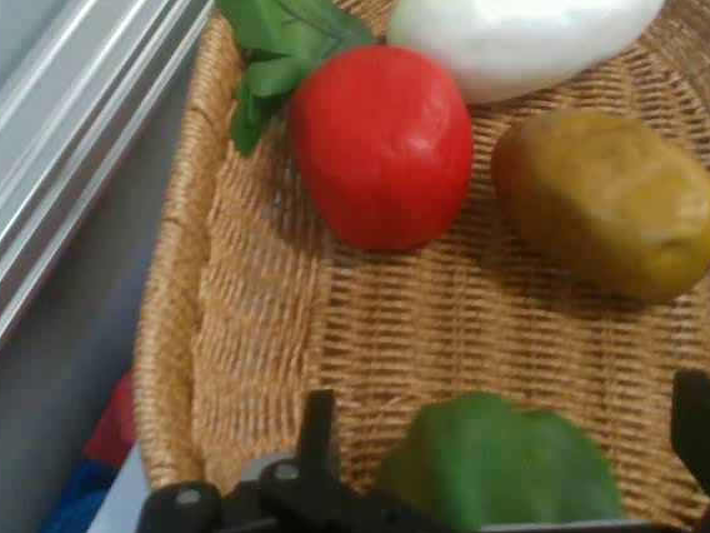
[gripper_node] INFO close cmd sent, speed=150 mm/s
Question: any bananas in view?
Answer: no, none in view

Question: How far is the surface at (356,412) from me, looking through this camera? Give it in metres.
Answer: roughly 0.284 metres

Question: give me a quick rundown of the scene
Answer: A woven basket holds what look like vegetables: a round red one, a brownish-yellow one, a smooth white one and some green ones. Dark gripper parts show along the bottom and right edges. Outside the basket on the left there's a ridged silvery metal strip and a bit of red and blue material.

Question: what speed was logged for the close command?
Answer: 150 mm/s

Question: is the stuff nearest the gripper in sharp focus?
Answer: not really, it's blurry

